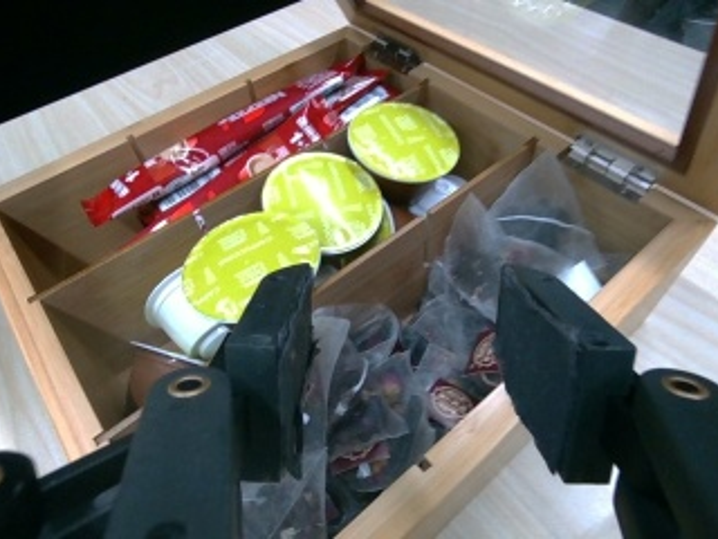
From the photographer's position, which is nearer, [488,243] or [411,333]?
[488,243]

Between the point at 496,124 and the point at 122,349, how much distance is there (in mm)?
206

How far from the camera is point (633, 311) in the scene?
0.171 meters

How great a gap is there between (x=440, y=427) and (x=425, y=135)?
0.133m

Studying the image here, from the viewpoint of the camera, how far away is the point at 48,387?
0.162 meters

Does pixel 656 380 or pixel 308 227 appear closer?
pixel 656 380

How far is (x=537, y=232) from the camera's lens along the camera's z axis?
0.652ft

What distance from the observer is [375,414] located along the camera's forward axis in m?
0.161

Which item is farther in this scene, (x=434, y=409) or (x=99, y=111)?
(x=99, y=111)

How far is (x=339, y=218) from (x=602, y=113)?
0.114 metres

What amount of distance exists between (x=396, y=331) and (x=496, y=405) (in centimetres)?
6.0

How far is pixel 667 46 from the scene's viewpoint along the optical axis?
0.479 ft

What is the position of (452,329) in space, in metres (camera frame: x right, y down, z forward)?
(0.038, 0.024, 0.198)

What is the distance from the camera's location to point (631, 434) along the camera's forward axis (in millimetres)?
67

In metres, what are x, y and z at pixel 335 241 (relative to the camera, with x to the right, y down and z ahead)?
(-0.010, -0.012, 0.207)

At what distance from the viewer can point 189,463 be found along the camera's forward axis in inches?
2.09

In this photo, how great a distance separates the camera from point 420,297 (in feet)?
0.777

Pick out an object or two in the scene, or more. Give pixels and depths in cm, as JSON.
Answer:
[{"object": "open wooden tea box", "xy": [23, 326], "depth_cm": 17.8}, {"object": "tea bags", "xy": [472, 279], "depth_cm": 18.8}]
